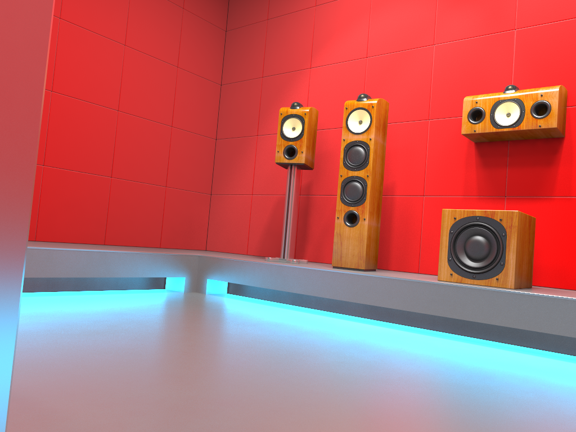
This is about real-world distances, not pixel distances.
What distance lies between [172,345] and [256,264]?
135 cm

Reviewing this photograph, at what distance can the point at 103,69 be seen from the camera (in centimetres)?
361

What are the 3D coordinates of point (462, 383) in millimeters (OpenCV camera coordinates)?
(517, 499, 1482)

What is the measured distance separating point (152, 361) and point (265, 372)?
1.07ft

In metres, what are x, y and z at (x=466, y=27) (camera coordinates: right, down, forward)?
(1.12, -1.19, 3.15)

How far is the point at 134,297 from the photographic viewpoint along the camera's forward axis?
9.22ft

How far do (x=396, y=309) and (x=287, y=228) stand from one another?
1.05 meters

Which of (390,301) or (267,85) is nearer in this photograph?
(390,301)

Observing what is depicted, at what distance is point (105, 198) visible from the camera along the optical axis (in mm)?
3652

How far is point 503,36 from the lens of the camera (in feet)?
9.85

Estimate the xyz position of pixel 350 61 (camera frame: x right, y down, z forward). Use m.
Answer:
(0.46, -1.14, 3.67)

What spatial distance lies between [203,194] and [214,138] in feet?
1.71

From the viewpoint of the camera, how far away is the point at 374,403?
122 centimetres

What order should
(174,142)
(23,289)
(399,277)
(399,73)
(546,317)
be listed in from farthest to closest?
(174,142), (399,73), (23,289), (399,277), (546,317)

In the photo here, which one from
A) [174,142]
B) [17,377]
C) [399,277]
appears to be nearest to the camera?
[17,377]

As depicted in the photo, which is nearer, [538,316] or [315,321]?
[538,316]

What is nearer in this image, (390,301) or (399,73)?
(390,301)

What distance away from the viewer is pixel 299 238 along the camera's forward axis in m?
3.81

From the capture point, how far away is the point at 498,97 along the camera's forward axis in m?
2.76

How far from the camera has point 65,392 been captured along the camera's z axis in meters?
1.11

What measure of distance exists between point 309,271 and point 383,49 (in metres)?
1.75

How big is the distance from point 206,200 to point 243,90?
102cm

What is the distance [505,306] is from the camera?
2.11 metres
